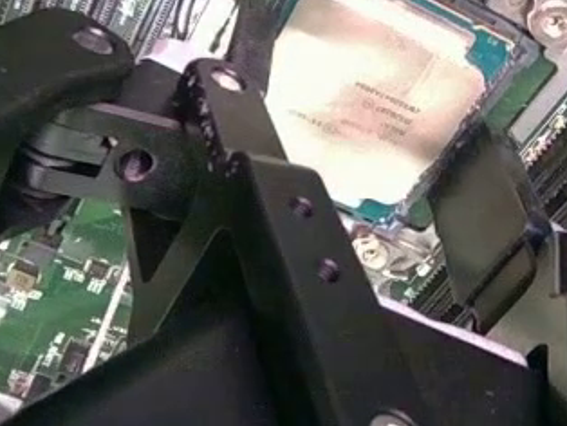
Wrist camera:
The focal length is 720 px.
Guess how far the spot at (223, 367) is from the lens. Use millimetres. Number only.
73

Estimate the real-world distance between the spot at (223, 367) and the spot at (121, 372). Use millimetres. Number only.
10

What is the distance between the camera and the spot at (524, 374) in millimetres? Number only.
91

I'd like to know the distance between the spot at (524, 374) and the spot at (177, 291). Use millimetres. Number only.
47

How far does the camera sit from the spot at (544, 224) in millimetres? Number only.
122

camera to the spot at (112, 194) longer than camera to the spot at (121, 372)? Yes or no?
yes

